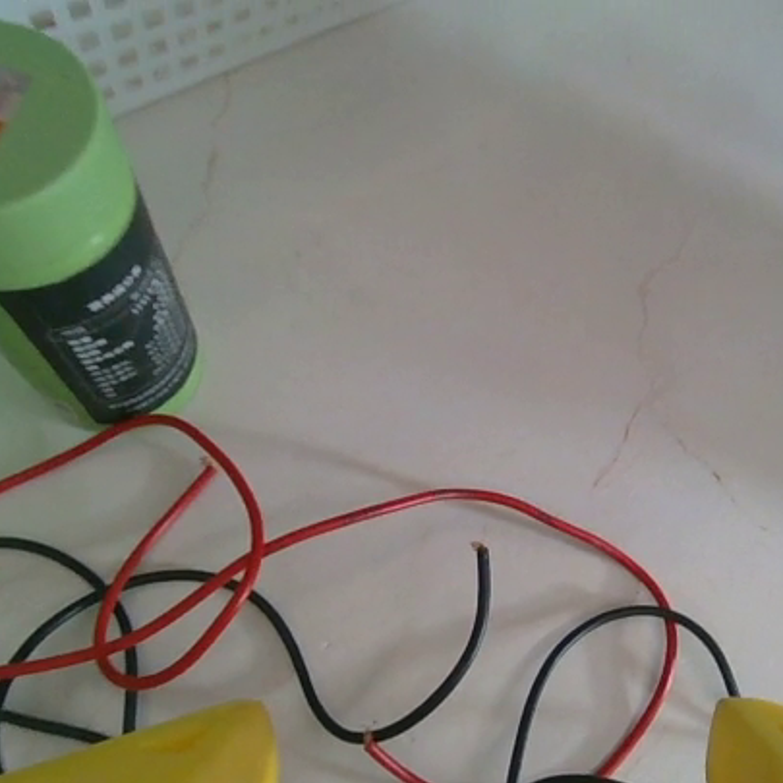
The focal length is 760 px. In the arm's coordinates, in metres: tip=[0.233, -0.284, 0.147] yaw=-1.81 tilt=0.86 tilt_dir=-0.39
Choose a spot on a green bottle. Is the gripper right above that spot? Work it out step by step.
Green bottle: at (55, 265)
Where the gripper would land: (412, 762)
Gap right in the image ~ -0.084 m
Gap up in the image ~ 0.095 m
Image right, in the arm's axes = (cos(yaw), sin(yaw)) = (cos(-1.81), sin(-1.81)) = (-0.237, -0.972)
Image up, in the arm's axes = (-sin(yaw), cos(yaw)) = (0.972, -0.237)
Move = gap right * image right + gap up * image up = -0.084 * (-0.237, -0.972) + 0.095 * (0.972, -0.237) = (0.112, 0.059) m
Goal = tip + move = (0.233, -0.284) + (0.112, 0.059) = (0.345, -0.225) m
Length of the move = sqrt(0.112**2 + 0.059**2) = 0.127 m
Lined up (within 0.02 m)? 0.127 >= 0.02, so no
